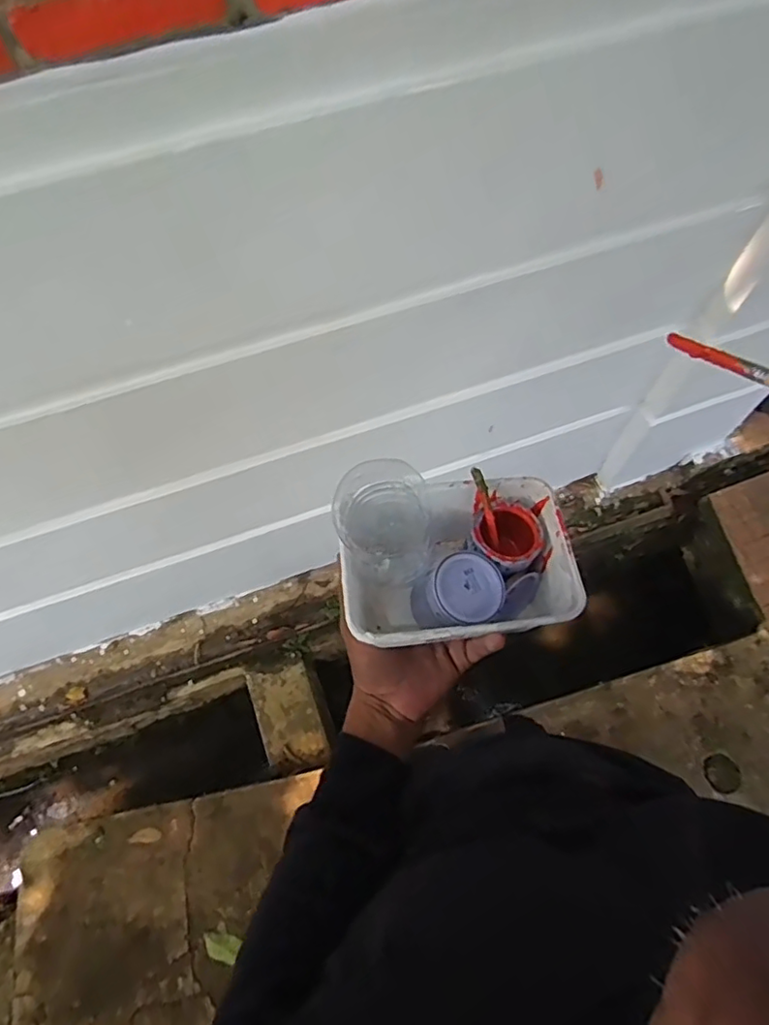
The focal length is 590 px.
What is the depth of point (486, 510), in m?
0.471
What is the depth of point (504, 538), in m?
0.465
